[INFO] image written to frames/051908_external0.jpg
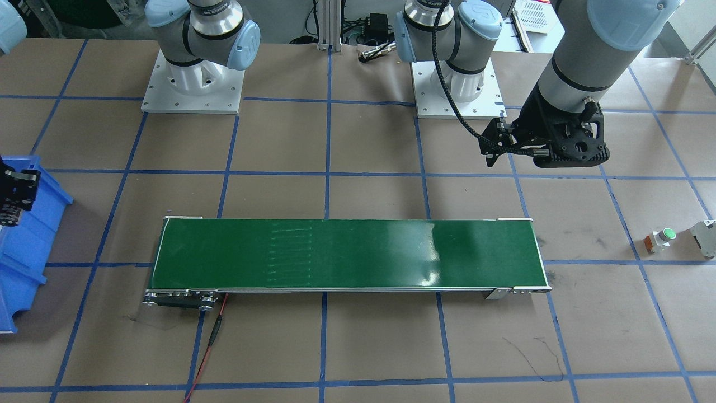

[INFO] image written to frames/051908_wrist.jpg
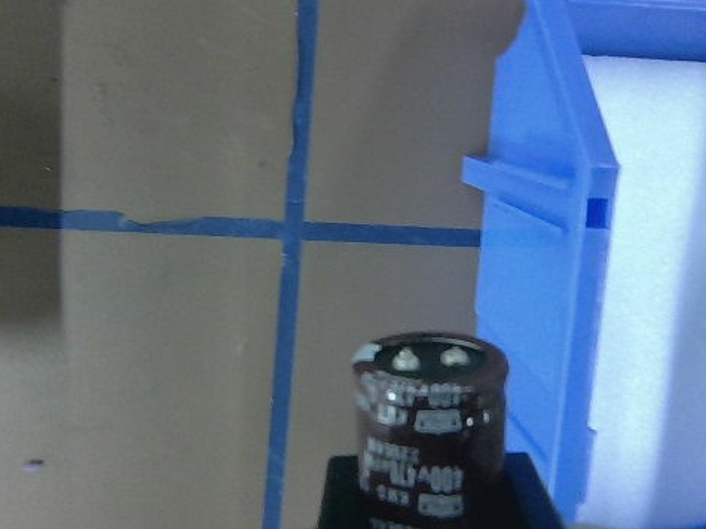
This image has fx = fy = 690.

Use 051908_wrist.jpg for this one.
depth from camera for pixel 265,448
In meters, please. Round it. 0.38 m
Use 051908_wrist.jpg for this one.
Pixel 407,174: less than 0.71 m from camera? yes
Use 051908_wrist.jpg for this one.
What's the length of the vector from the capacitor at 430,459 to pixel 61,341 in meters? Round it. 0.27 m
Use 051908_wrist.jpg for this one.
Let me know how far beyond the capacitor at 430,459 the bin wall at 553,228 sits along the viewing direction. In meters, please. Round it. 0.12 m
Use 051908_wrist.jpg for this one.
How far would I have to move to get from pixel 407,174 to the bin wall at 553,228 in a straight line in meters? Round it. 0.12 m
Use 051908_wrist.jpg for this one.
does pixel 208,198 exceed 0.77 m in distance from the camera no
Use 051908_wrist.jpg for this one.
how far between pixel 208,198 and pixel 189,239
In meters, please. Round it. 0.02 m
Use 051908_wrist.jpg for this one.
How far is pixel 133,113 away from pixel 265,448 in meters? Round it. 0.19 m
